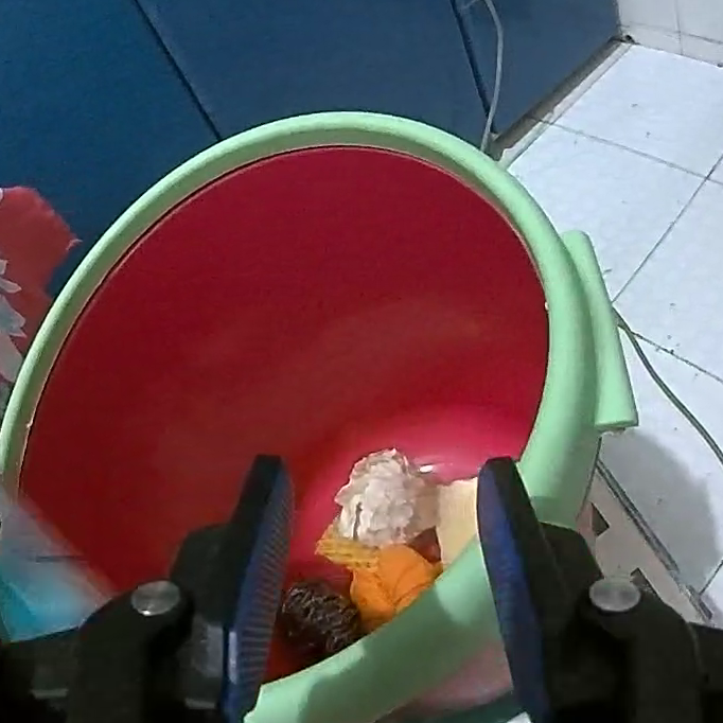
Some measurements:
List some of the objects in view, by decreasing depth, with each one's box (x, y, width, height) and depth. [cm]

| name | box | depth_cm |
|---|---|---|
| orange mesh object | [315, 524, 66, 45] | 38.9 |
| brown pine cone | [279, 580, 85, 80] | 35.8 |
| orange cloth | [350, 545, 91, 87] | 35.7 |

